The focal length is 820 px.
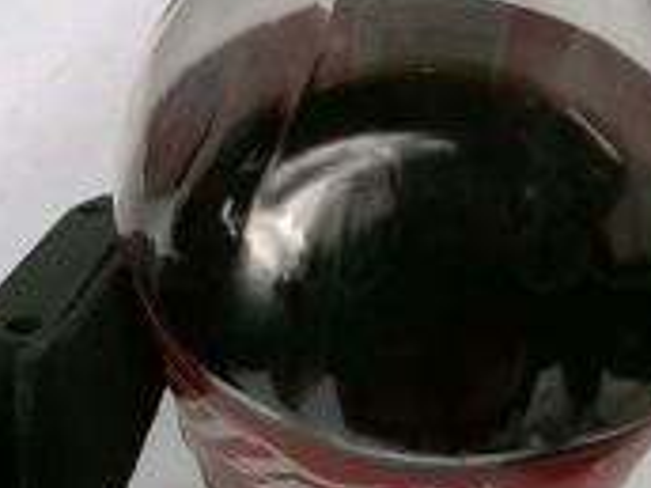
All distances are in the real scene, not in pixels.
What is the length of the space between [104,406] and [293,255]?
0.098 ft

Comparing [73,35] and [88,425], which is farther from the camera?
[73,35]

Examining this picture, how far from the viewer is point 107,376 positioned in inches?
3.33

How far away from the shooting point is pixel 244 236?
2.74 inches

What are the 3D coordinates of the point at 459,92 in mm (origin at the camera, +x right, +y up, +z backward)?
(11, 12, -64)

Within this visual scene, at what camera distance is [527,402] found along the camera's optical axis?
0.227 ft

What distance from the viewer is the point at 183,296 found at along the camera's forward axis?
0.075 metres

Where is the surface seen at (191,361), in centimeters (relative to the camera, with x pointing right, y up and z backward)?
(-1.2, -1.1, -7.7)

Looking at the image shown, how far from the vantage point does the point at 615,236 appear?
6.6 cm

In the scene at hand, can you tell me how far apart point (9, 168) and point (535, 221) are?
9.08 inches

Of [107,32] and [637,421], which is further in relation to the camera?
[107,32]

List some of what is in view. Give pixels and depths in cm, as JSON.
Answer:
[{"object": "bottle", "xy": [448, 251], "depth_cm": 6.5}]

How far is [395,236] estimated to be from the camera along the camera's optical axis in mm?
65

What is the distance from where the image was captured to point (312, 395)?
7.0 centimetres

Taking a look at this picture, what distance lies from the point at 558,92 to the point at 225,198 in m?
0.029

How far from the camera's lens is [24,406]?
0.072 m

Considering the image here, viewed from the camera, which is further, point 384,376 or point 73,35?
point 73,35

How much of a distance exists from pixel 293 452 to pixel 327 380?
0.010 meters
